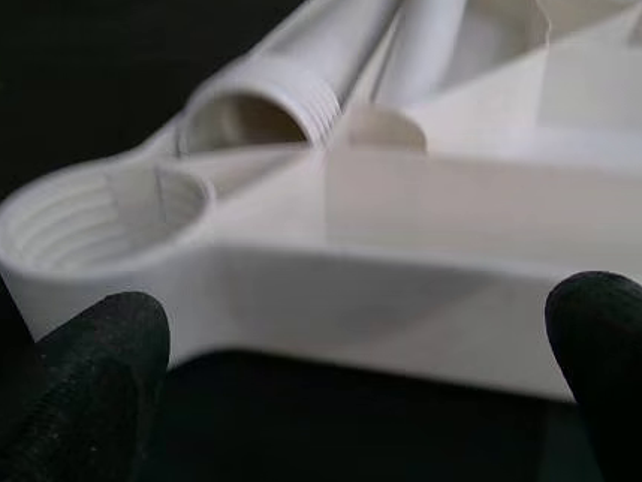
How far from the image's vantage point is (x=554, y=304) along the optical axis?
0.329ft

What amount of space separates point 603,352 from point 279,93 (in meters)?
0.12

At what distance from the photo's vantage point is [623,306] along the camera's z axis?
0.09 metres

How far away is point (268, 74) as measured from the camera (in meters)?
0.19

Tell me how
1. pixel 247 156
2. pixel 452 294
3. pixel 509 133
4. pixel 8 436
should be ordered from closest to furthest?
pixel 8 436 → pixel 452 294 → pixel 247 156 → pixel 509 133

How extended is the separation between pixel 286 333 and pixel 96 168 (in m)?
0.07

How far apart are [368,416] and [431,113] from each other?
0.10 meters

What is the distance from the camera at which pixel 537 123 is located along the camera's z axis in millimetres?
247

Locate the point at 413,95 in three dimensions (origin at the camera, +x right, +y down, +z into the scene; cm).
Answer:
(3.4, -5.3, 22.1)

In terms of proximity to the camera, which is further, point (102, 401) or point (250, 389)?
point (250, 389)

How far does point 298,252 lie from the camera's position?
0.13 meters

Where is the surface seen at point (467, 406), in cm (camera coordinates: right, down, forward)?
(3.4, 3.9, 14.3)

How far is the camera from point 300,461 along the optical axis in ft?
0.44

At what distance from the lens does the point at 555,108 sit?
24.9 cm

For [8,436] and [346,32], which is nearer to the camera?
[8,436]

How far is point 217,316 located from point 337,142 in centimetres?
6.8

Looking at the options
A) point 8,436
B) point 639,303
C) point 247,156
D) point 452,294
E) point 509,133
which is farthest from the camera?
point 509,133

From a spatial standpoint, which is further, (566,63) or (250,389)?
(566,63)

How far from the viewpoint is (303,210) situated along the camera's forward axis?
0.17m

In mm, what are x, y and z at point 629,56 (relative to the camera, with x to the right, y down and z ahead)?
(127, -76, 253)

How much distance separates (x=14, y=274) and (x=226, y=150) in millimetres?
75

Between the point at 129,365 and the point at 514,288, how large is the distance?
76mm

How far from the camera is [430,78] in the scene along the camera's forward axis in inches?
9.19
